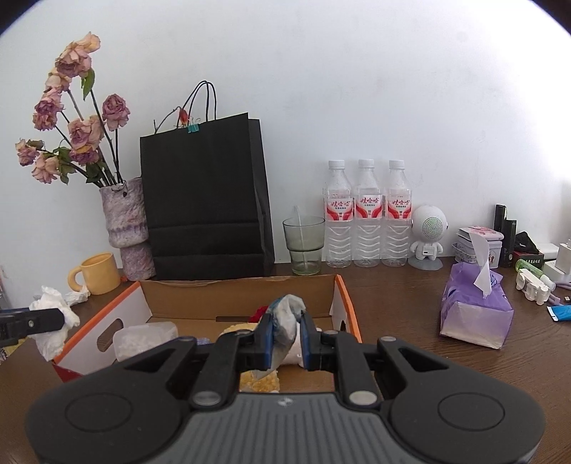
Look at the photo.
Measured in 3D, the distance from the surface at (239,120) to the surface at (200,318) is 34.8 centimeters.
The estimated distance from the surface at (82,319) to the surface at (363,359) is 57.2 centimeters.
The estimated depth of the surface at (462,219) from the camera is 54.0 centimeters.
